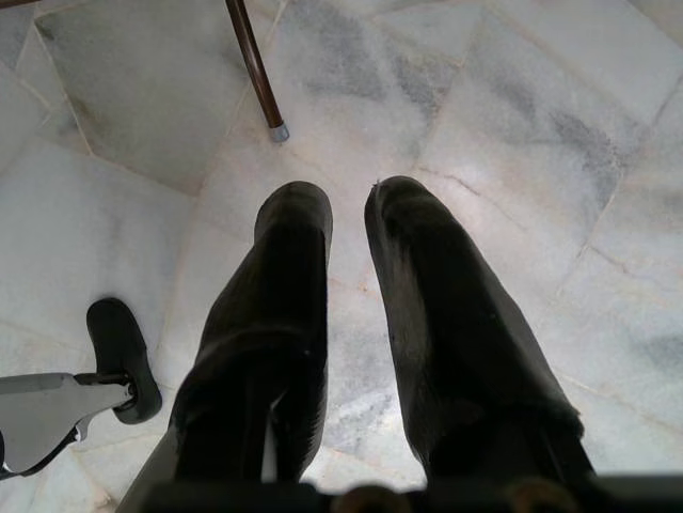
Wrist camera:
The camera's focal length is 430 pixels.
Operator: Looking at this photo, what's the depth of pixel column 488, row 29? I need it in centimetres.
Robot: 62.8cm.
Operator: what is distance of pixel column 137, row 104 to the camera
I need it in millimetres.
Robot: 633mm.
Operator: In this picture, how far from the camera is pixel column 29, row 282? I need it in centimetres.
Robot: 65.3cm.
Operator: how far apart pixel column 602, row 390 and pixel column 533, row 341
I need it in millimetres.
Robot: 726mm.
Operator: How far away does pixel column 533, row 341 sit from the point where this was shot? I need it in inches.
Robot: 3.6in.
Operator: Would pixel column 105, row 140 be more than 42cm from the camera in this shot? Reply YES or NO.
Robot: YES.
